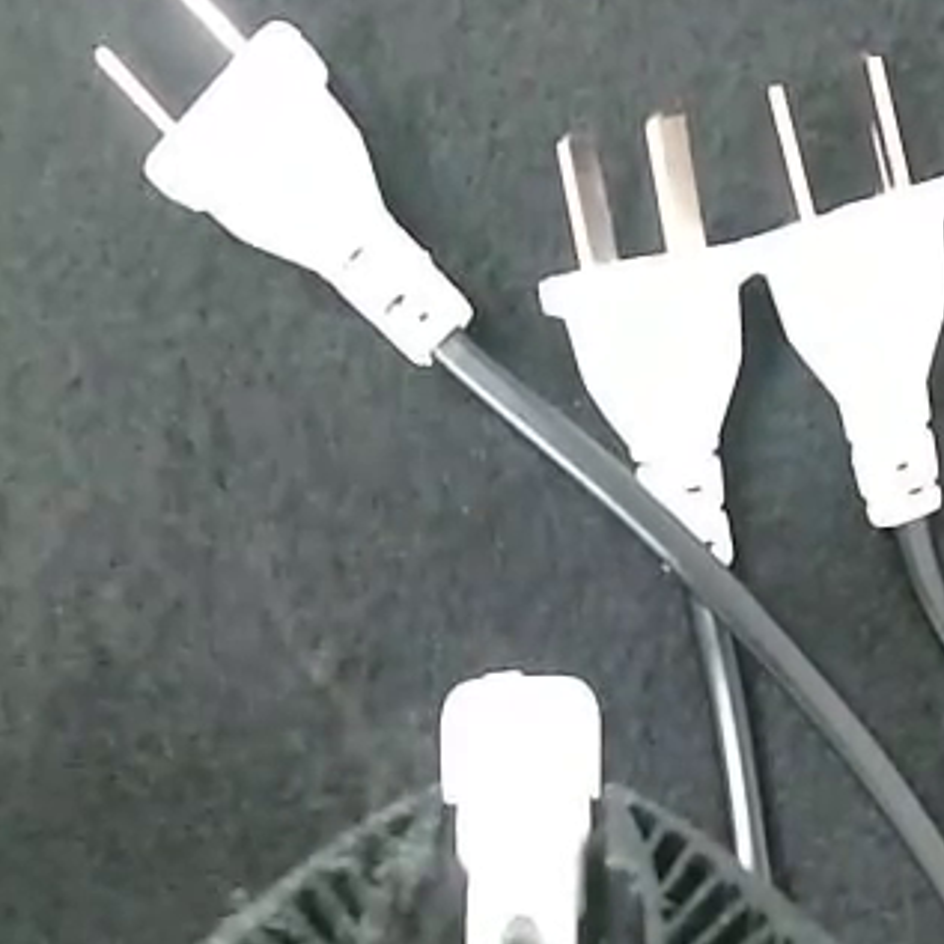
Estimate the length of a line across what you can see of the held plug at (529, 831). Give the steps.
True size ~ 1.3 cm
Edge pixels: (456, 835), (590, 828)
Size in pixels = sqrt((590 - 456)**2 + (835 - 828)**2) = 134 px
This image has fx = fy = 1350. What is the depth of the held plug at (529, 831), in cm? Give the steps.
Depth = focal length * true size / size in pixels = 1350 * 1.3 / 134 = 13.1 cm
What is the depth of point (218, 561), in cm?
17.8
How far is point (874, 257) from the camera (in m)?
0.158
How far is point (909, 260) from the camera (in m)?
0.159
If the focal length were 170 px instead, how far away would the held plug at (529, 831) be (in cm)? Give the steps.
Depth = focal length * true size / size in pixels = 170 * 1.3 / 134 = 1.6 cm
